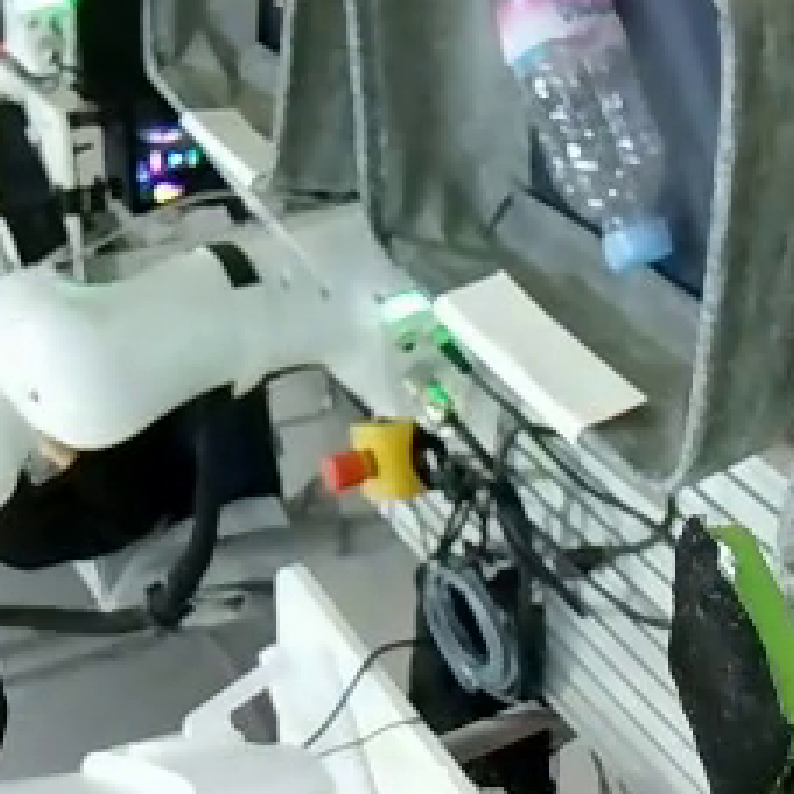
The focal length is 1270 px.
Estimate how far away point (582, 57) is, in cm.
57.5
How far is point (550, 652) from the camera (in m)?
1.063
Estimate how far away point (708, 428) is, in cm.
47.4
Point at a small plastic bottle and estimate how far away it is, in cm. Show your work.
Position in the image: (564, 43)
Edges: (533, 115), (635, 77)
Apparent size = sqrt((635 - 533)^2 + (115 - 77)^2) = 109 px
Real size: about 5.3 cm
Depth = focal length * real size / apparent size = 1270 * 5.3 / 109 = 61.8 cm
